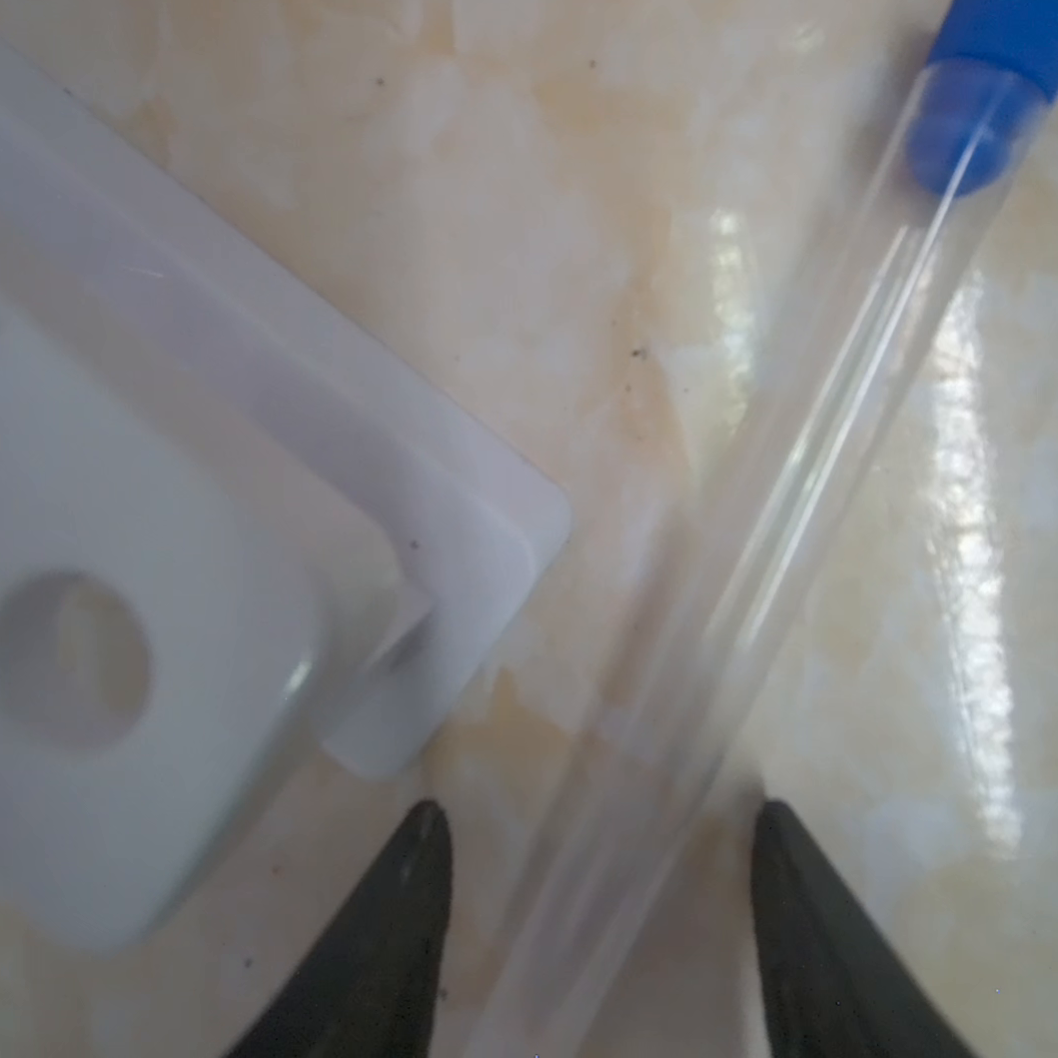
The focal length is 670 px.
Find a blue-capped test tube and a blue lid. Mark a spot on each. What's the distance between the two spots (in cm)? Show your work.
Blue-capped test tube: at (850, 340), depth ~ 9.2 cm
Blue lid: at (1016, 23), depth ~ 7.7 cm
Offset in the image plane ~ 3.4 cm
Depth offset = 9.2 - 7.7 = 1.5 cm
Distance = sqrt(offset in the image plane**2 + depth offset**2) = sqrt(3.4**2 + 1.5**2) = 3.7 cm
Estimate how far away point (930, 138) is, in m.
0.08
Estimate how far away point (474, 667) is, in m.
0.09
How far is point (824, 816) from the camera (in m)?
0.10
